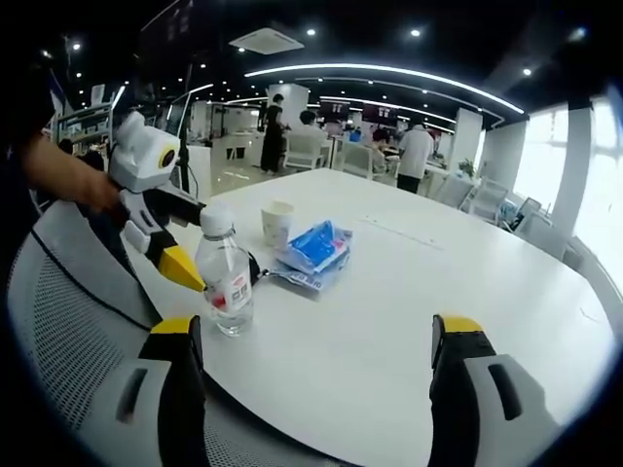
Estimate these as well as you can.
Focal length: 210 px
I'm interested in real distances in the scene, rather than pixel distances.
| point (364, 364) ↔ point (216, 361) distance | 0.19 m |
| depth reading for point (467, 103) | 3.27 m |
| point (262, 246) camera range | 0.44 m |
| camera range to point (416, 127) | 2.21 m |
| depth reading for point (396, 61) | 2.73 m |
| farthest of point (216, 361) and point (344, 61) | point (344, 61) |
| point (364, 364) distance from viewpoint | 0.22 m |
